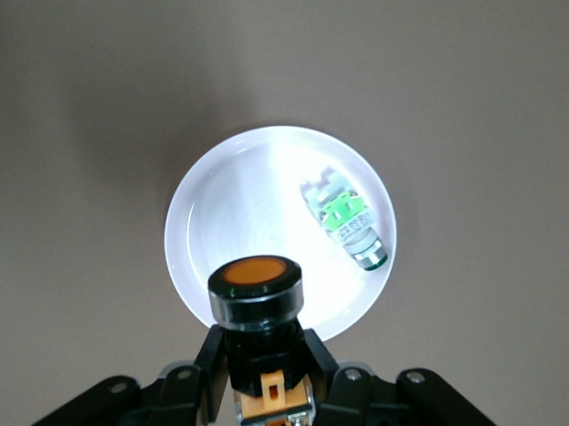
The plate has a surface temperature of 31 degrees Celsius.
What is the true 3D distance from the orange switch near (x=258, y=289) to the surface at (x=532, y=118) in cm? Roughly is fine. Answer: 30 cm
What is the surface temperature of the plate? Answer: The surface temperature of the plate is 31 degrees Celsius.
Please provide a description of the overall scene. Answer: A black gripper holds a push-button switch with an orange top above a round white plate. On the plate lies another component with a green section and a metallic collar. The surface beneath is plain and greyish-brown.
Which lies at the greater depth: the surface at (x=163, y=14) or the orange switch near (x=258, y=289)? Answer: The surface at (x=163, y=14)
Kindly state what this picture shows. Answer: The picture shows a gripper holding an orange-topped push-button component over a white plate that contains a second component with a green part.
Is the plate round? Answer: Yes, it is round.
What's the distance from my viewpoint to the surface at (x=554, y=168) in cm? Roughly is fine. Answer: 30 cm
